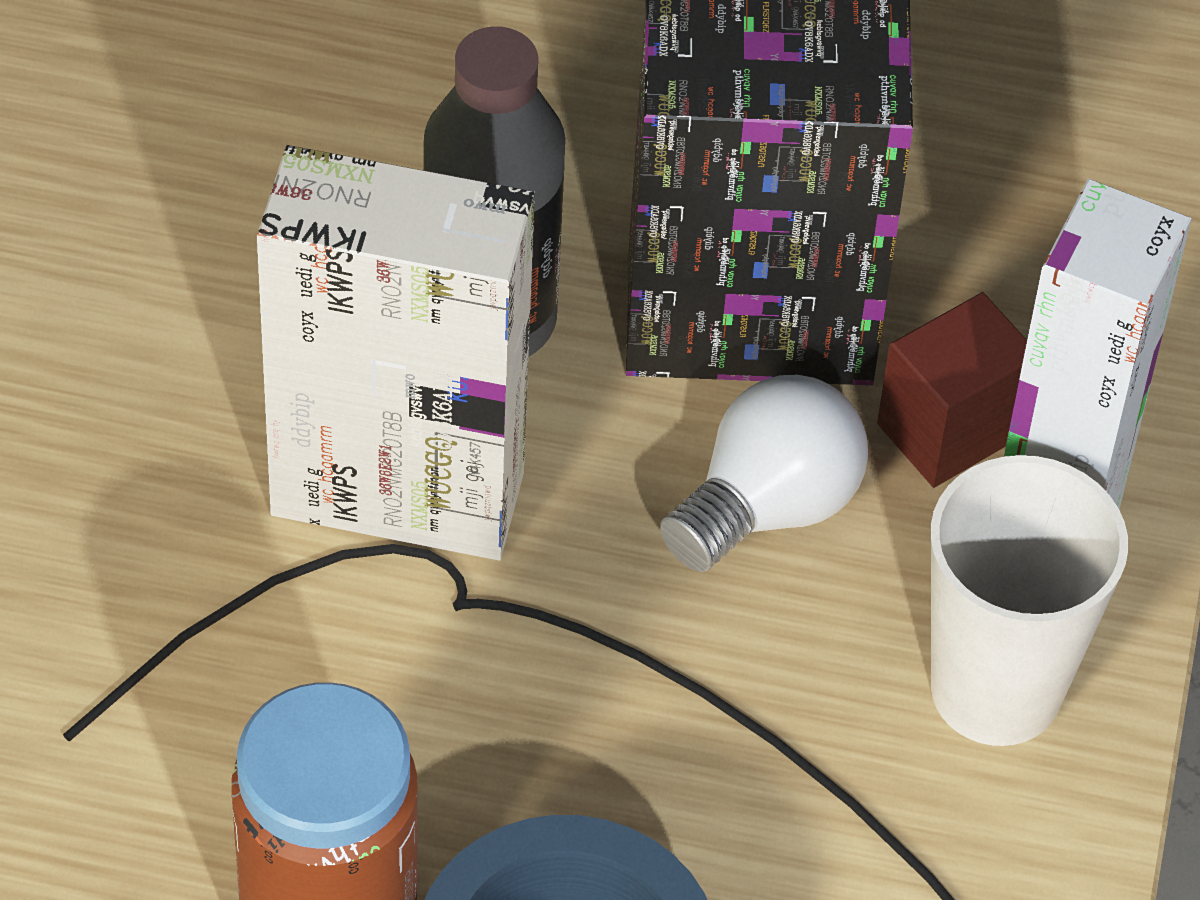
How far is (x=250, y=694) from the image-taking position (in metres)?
1.559

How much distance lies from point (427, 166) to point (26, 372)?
18.5cm

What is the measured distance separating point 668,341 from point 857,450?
0.306 ft

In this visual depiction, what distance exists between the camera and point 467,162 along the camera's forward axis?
155.2 cm

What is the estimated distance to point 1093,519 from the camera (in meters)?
1.508

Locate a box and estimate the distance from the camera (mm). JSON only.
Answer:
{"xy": [395, 349], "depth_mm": 1497}

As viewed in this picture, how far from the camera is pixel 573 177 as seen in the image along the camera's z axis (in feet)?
5.575

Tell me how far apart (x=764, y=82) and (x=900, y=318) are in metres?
0.173

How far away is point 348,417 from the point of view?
1.538 metres

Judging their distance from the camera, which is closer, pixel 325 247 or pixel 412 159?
pixel 325 247

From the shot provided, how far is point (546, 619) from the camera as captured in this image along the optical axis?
1.579 metres

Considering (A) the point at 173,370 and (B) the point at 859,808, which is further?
(A) the point at 173,370

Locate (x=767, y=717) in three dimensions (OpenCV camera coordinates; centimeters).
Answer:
(6.1, 9.8, 156.2)

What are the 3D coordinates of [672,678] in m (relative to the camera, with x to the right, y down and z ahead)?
(0.027, 0.084, 1.567)

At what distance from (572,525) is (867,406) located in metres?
0.127

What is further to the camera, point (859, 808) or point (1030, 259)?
point (1030, 259)

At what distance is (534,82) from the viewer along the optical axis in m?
1.535

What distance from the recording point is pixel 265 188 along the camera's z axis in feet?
5.546
